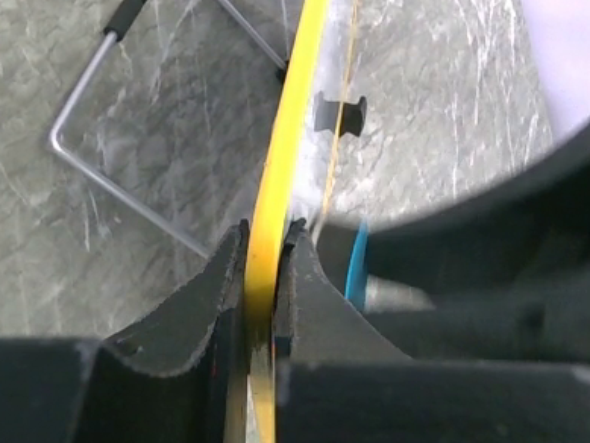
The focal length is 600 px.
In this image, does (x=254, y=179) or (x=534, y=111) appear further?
(x=534, y=111)

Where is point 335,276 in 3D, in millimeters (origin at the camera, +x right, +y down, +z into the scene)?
(13, 17, 193)

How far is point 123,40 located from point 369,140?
0.221 meters

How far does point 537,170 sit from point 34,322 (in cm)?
22.9

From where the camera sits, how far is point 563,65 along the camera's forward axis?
755mm

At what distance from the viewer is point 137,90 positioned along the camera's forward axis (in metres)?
0.318

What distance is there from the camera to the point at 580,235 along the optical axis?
190mm

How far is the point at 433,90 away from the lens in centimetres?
54.2

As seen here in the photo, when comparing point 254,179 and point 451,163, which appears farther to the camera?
point 451,163

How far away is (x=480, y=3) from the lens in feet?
2.012

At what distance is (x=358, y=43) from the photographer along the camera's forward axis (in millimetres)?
459

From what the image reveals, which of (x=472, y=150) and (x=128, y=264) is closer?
(x=128, y=264)

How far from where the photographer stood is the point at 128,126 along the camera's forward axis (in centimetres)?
31.4

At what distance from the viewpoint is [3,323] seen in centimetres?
27.2

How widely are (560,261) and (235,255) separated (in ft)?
0.413

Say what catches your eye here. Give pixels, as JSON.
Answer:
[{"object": "wire stand", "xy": [137, 113]}]

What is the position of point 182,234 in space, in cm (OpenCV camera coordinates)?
(-6.4, 0.7, 34.1)

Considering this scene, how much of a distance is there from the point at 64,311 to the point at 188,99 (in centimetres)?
13.5
